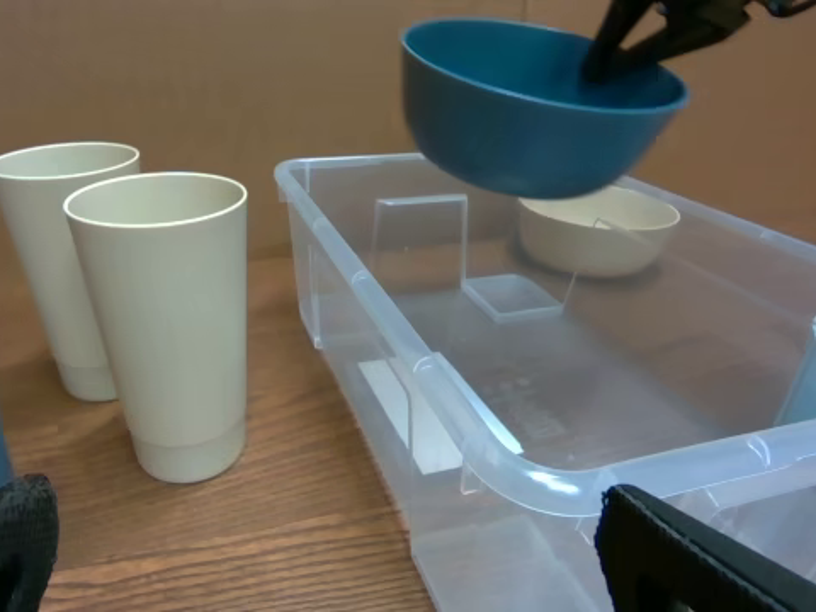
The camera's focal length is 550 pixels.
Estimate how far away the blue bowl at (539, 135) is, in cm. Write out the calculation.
Actual size: about 14.0 cm
Edge pixels: (404, 86), (655, 136)
Size in the image = sqrt((655 - 404)^2 + (136 - 86)^2) = 256 px
Depth = focal length * actual size / size in the image = 550 * 14.0 / 256 = 30.1 cm
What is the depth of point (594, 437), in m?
0.368
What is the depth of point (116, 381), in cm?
30.9
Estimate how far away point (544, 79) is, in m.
0.400
